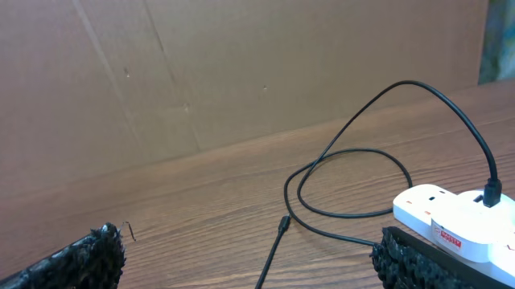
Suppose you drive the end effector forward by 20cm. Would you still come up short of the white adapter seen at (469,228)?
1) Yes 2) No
2)

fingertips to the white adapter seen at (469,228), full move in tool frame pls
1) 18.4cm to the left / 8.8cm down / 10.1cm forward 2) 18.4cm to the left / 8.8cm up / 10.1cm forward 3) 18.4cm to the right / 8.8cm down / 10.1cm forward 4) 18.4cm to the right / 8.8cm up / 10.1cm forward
3)

